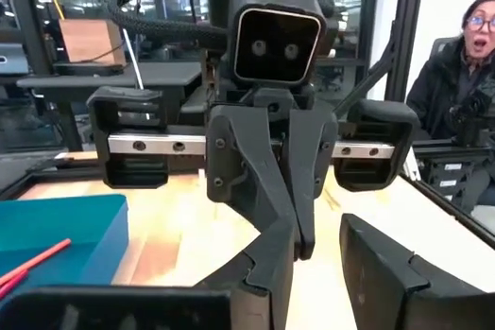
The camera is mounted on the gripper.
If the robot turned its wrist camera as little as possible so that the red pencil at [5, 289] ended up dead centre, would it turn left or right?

Left

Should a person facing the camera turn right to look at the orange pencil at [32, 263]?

Yes

